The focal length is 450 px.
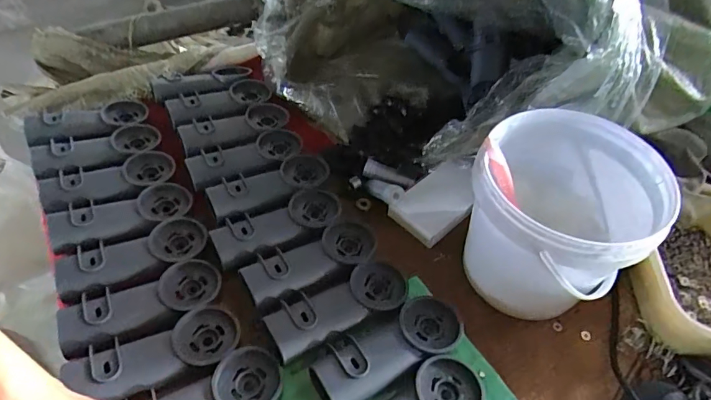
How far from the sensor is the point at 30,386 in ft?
0.842

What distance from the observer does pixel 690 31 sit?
525 millimetres

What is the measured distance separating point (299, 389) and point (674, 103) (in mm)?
569

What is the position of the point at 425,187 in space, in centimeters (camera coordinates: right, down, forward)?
(9.4, -1.7, 60.3)

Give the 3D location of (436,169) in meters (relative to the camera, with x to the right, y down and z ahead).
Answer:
(0.110, -0.041, 0.610)

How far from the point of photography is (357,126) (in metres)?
0.709

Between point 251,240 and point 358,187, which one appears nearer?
point 251,240

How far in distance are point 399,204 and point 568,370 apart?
0.858 ft

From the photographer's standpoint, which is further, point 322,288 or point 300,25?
point 300,25

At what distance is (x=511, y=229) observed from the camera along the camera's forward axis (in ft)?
1.304

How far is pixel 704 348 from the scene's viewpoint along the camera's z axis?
1.504 feet

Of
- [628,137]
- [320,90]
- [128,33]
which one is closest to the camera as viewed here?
[628,137]

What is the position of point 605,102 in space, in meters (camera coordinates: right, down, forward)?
(0.270, -0.105, 0.485)

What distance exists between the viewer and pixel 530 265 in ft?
1.353

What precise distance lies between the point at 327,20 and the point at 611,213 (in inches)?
21.06

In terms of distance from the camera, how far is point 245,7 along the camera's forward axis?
970mm

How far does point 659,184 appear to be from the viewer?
1.420ft

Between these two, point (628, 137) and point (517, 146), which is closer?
point (628, 137)

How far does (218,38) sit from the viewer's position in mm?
911

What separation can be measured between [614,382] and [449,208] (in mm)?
256

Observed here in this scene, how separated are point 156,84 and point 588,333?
2.301ft

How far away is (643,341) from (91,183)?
68.4cm

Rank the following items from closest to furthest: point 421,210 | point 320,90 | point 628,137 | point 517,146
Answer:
point 628,137
point 517,146
point 421,210
point 320,90
